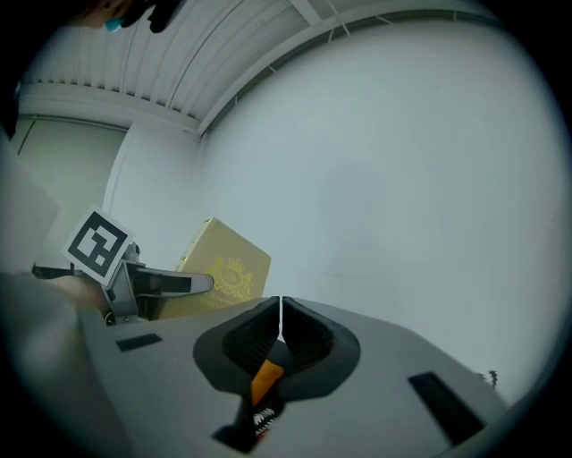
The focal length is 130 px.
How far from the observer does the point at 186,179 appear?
1.489 m

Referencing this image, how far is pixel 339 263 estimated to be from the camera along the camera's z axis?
0.427 m

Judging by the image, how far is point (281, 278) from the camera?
1.848 ft

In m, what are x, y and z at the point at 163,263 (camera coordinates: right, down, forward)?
(-1.388, 0.394, 1.189)

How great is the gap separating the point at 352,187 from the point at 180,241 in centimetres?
178.3

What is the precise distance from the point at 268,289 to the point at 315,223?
37.6 centimetres

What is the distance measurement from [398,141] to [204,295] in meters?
0.678

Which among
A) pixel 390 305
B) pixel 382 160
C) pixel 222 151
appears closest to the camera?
pixel 390 305

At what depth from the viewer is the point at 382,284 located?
33.4 centimetres

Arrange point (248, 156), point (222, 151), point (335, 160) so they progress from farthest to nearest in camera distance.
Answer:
point (222, 151) → point (248, 156) → point (335, 160)

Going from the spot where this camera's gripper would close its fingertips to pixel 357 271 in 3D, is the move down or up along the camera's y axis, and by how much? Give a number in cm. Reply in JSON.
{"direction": "down", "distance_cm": 8.2}

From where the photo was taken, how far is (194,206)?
151.0cm

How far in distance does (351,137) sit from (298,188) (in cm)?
30.7

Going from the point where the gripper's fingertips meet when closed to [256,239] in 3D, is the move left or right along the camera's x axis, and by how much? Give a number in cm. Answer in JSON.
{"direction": "left", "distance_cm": 15.0}

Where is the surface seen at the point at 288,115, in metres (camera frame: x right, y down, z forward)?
(0.013, -0.681, 0.677)

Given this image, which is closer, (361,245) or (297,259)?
(361,245)

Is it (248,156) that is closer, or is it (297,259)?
(297,259)

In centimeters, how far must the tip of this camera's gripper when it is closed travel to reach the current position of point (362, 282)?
37.9

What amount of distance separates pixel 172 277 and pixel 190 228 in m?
1.691

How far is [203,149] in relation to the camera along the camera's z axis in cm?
156.4

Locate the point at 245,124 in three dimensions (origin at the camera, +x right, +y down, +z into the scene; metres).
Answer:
(-0.355, -0.907, 0.984)

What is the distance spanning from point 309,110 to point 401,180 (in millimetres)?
593

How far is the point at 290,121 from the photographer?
654 millimetres

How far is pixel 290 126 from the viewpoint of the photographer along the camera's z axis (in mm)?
650

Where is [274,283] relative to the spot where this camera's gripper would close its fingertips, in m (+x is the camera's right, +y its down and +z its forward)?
(-0.043, 0.192, 0.475)

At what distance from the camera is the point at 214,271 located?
0.204 meters

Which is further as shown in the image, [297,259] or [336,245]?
[297,259]
